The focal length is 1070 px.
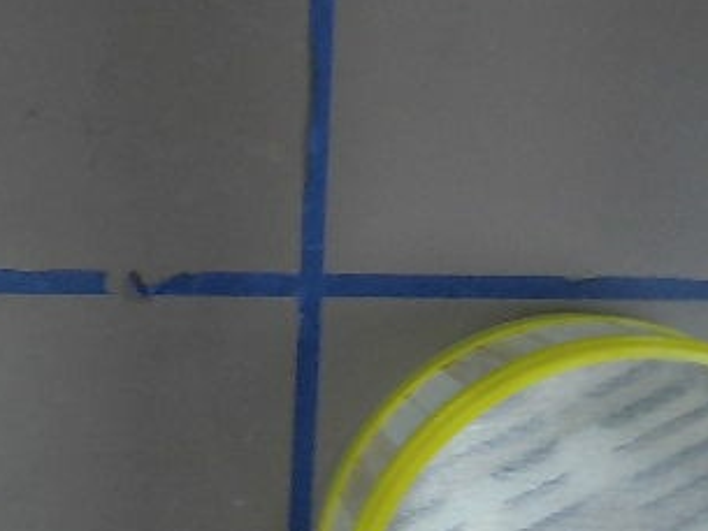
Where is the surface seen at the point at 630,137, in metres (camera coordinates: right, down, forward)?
(0.114, -0.053, 0.463)

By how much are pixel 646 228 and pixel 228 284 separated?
0.586 ft

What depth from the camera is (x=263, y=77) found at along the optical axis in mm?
431

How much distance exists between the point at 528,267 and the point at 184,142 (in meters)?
0.153

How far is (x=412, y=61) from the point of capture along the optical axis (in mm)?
442

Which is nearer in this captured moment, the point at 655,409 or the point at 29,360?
the point at 29,360

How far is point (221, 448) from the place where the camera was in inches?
17.51

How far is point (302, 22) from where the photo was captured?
1.416 ft

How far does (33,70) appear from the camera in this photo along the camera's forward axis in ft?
1.356

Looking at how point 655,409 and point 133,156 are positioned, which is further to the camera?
point 655,409

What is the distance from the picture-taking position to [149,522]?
442 mm

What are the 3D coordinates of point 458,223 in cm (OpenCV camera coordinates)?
(4.3, -1.7, 45.4)

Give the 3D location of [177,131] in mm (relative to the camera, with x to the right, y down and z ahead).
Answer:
(-70, -54, 427)

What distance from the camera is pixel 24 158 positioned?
416 millimetres

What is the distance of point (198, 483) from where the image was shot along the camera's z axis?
445 mm

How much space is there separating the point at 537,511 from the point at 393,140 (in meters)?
0.165

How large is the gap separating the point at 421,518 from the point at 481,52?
191 millimetres

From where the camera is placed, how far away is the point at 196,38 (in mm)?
424

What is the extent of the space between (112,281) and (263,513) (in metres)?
0.118

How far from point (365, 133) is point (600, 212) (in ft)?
0.347
